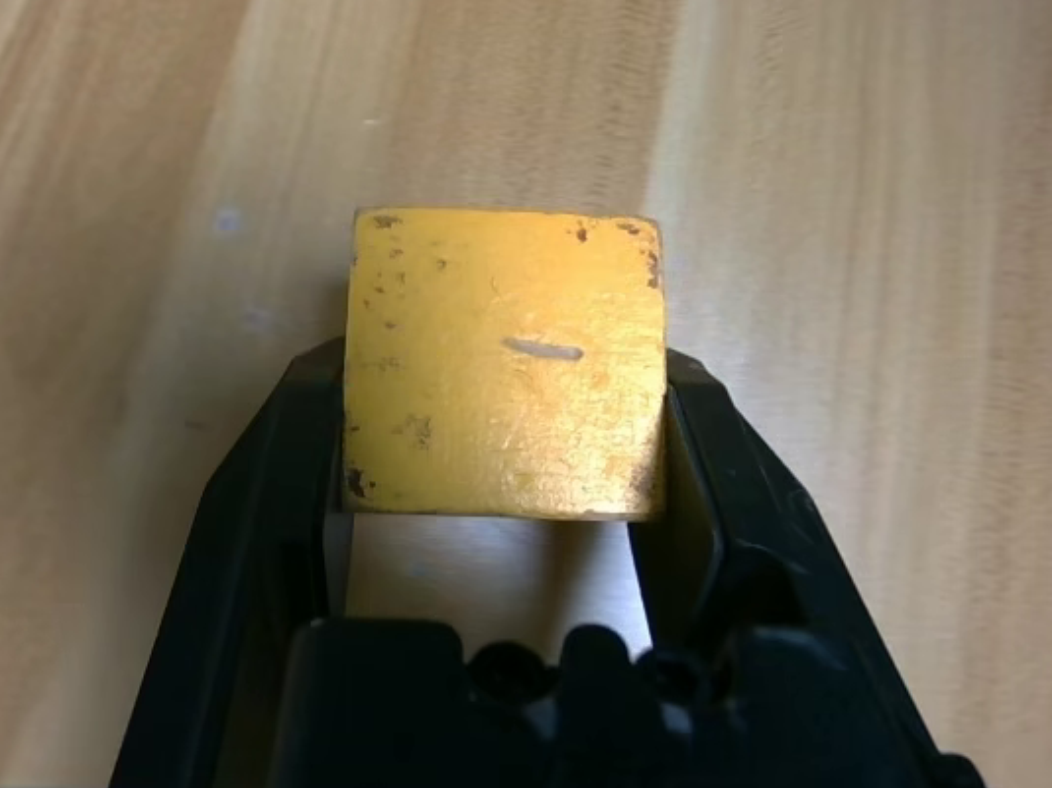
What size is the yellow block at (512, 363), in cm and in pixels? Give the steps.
Real size ≈ 3.9 cm
Endpoints: (347, 357), (664, 369)
Apparent size = √((664 − 347)² + (369 − 357)²) = 317 px
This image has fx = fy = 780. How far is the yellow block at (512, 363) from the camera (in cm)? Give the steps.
Distance = focal length × real size / apparent size = 780 × 3.9 / 317 = 9.6 cm
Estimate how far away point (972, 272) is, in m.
0.135
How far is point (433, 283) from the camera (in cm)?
9.7
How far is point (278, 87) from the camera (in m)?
0.133
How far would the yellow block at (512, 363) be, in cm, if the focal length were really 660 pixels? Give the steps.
Distance = focal length × real size / apparent size = 660 × 3.9 / 317 = 8.1 cm
